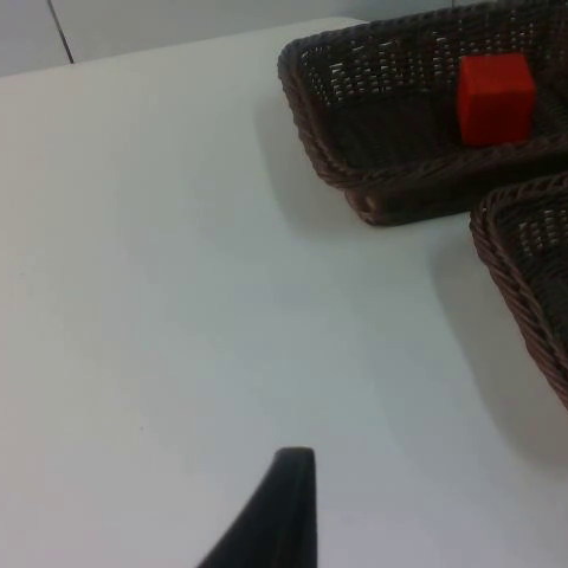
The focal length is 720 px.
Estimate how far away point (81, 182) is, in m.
0.605
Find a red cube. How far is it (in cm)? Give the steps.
Position in the image: (497, 98)
Edge pixels: (457, 99), (534, 99)
Size in pixels = 534 - 457 = 77 px
Real size ≈ 5.8 cm
Depth = focal length · real size / size in pixels = 720 · 5.8 / 77 = 54.2 cm
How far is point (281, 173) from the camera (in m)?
0.599
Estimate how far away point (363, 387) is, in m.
0.462
